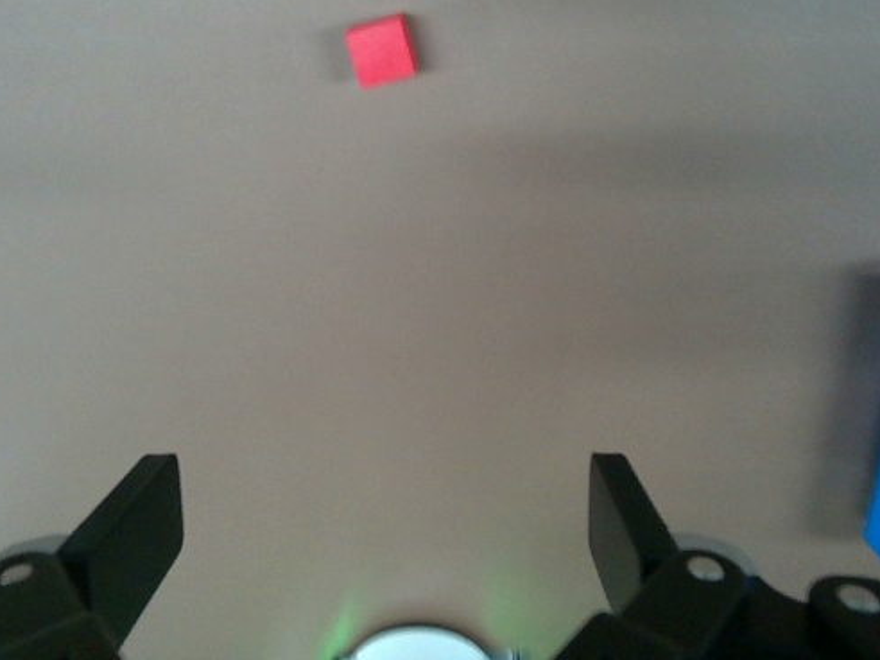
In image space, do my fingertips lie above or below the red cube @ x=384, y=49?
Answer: below
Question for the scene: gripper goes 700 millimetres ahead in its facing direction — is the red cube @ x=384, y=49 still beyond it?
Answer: no
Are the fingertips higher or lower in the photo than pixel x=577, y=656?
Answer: higher
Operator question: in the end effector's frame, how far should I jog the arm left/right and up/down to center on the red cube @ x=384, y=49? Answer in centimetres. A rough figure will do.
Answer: 2 centimetres to the left / 15 centimetres up
